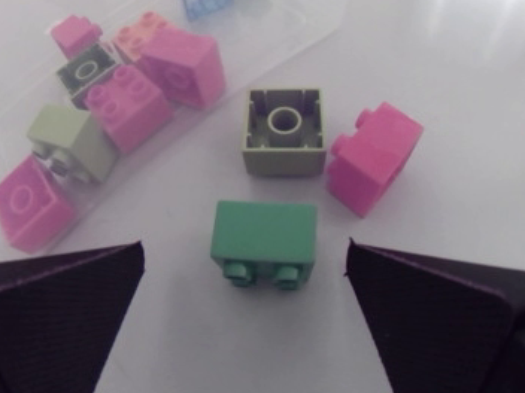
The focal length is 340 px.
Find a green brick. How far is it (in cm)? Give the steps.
Position in the image: (266, 238)
Opposite edges: (211, 242), (315, 248)
Span in the image = √((315 - 211)² + (248 - 242)²) = 104 px
Physical span ≈ 3.1 cm
Distance from the camera = focal length · physical span / span in the image = 340 · 3.1 / 104 = 10.1 cm
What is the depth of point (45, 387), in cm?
4.8
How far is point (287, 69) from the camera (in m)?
0.174
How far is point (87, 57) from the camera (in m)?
0.167
